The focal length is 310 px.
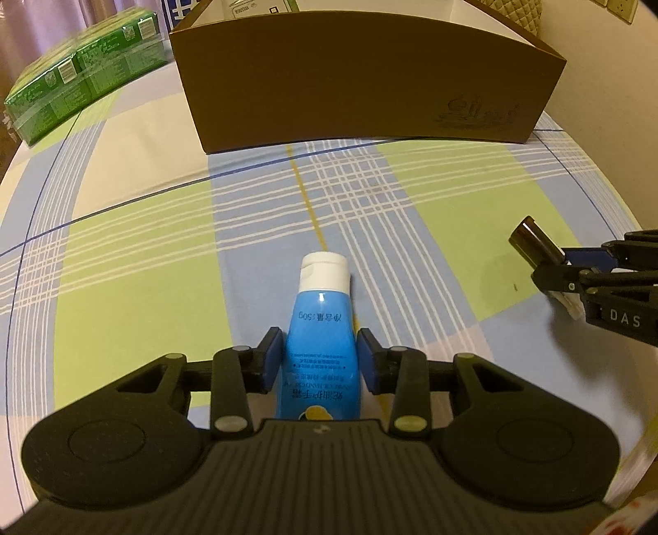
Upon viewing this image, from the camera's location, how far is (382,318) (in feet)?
0.587

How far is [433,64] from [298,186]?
14.9cm

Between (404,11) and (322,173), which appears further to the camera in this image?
(404,11)

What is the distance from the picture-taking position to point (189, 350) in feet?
0.546

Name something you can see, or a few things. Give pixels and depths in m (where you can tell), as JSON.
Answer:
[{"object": "tall brown cardboard box", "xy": [362, 78], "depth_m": 0.204}, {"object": "green shrink-wrapped pack", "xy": [78, 78]}, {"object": "brown bottle", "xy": [533, 243], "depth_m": 0.185}, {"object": "white cap", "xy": [324, 274], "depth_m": 0.159}]

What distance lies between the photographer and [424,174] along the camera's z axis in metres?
0.241

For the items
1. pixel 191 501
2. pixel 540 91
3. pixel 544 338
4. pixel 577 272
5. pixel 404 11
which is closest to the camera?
pixel 191 501

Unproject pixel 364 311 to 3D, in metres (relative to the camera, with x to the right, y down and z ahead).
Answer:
(0.026, 0.030, 0.181)

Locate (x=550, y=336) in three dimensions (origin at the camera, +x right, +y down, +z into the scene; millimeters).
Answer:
(161, 53, 167)

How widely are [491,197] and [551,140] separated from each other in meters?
0.186

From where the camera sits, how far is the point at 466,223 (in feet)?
0.708

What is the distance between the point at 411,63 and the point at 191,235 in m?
0.212

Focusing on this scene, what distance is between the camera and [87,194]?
0.759 ft

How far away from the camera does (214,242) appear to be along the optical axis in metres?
0.206

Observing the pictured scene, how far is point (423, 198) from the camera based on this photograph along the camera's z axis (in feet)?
0.747

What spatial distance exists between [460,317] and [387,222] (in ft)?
0.277

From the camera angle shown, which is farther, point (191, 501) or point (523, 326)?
point (523, 326)

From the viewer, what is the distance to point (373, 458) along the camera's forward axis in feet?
0.165
